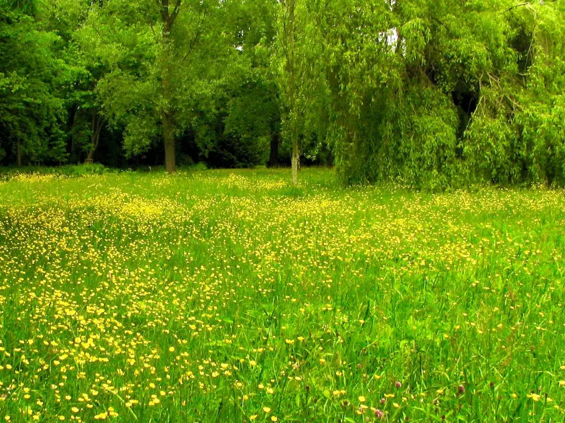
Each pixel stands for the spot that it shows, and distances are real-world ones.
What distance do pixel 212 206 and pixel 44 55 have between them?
1650 cm

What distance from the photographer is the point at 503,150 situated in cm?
1473

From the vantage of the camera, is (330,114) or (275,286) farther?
(330,114)

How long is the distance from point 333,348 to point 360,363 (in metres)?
0.28

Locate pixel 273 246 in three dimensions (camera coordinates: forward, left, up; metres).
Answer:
(7.46, 0.14, -0.53)

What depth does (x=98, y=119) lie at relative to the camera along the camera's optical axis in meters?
35.5

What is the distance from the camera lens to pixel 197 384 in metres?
3.29

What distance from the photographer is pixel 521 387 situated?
324 centimetres

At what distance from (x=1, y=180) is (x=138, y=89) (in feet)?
26.8

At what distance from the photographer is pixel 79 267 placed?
19.9ft

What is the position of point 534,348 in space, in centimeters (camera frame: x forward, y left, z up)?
(385, -195, -106)

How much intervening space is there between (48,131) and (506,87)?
2938 cm

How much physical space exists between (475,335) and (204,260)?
12.3 ft

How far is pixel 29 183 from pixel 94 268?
12644 millimetres

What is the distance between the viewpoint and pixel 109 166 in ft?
125

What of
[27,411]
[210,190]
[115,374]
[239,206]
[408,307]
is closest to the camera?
[27,411]

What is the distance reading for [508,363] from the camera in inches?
139

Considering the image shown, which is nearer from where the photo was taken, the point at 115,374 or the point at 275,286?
the point at 115,374

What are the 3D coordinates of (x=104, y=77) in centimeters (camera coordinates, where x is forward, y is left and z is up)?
(2998, 1075, 809)

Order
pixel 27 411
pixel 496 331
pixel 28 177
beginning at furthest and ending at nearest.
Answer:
pixel 28 177
pixel 496 331
pixel 27 411

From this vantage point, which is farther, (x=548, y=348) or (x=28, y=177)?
(x=28, y=177)

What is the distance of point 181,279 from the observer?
5932mm

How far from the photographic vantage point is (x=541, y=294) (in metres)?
5.21
